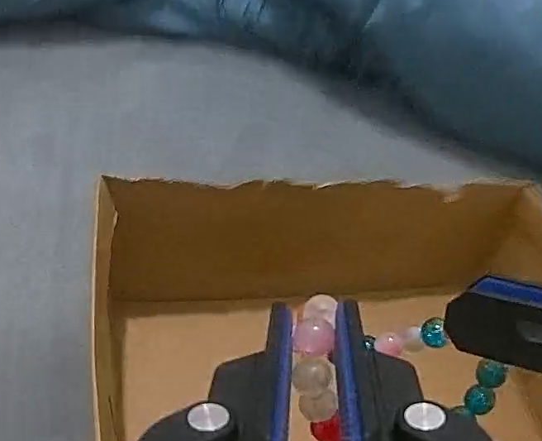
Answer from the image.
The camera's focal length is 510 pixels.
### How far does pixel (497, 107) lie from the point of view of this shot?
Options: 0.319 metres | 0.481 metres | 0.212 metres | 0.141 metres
0.481 metres

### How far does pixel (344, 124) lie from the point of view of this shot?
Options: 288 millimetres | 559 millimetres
559 millimetres

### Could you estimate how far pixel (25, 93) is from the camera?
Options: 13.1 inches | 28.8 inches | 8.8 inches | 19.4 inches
19.4 inches

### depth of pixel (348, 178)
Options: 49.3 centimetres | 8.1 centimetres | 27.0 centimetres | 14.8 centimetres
49.3 centimetres

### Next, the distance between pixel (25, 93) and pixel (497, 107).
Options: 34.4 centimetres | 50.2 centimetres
50.2 centimetres

